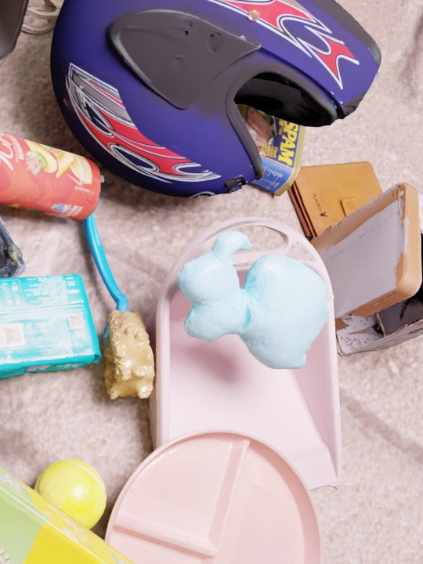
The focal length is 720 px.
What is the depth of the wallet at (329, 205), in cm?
91.3
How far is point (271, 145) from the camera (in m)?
0.85
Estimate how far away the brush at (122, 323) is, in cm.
73.4
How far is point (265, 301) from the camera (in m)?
0.64
